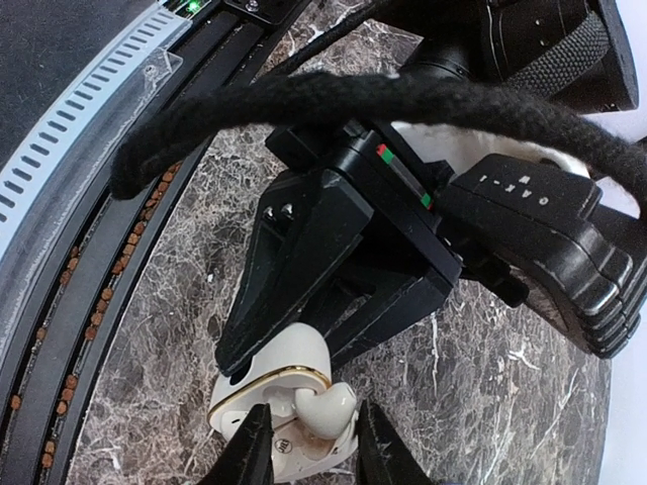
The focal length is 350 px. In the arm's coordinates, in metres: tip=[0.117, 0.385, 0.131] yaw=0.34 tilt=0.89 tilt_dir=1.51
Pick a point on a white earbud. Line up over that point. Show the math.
White earbud: at (325, 413)
Spot straight below the gripper: (315, 418)
Gap right in the picture: about 0.002 m
Gap up in the picture: about 0.002 m
Picture right, in the arm's axes = (cos(yaw), sin(yaw)) = (cos(0.34), sin(0.34)) = (0.943, 0.333)
Picture up, in the arm's axes = (-sin(yaw), cos(yaw)) = (-0.333, 0.943)
Move = gap right * picture right + gap up * picture up = 0.002 * (0.943, 0.333) + 0.002 * (-0.333, 0.943) = (0.001, 0.003) m
New position = tip + move = (0.117, 0.385) + (0.001, 0.003) = (0.118, 0.388) m
Distance to move = sqrt(0.001^2 + 0.003^2) = 0.003 m
Already lined up (within 0.02 m)? 0.003 < 0.02, so yes
